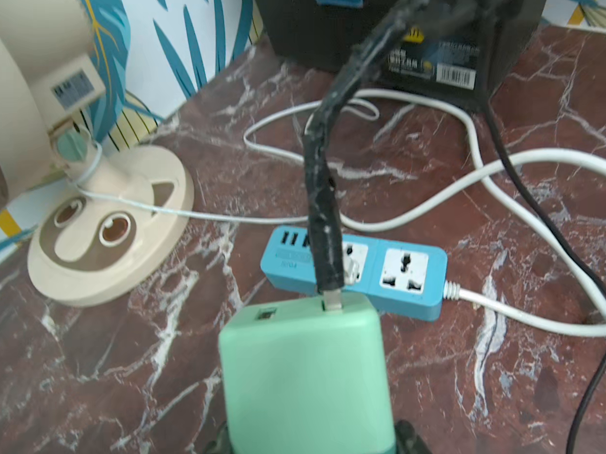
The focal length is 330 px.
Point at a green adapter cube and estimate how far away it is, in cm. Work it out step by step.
Position in the image: (302, 357)
Edge pixels: (227, 414), (389, 394)
Size in pixels = sqrt((389 - 227)^2 + (414 - 394)^2) = 163 px
Real size: about 3.8 cm
Distance = focal length * real size / size in pixels = 330 * 3.8 / 163 = 7.7 cm
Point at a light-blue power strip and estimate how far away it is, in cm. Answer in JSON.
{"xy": [397, 272], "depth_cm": 26.5}
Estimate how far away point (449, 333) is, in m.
0.262
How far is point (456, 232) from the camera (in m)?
0.303
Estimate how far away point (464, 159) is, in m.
0.340
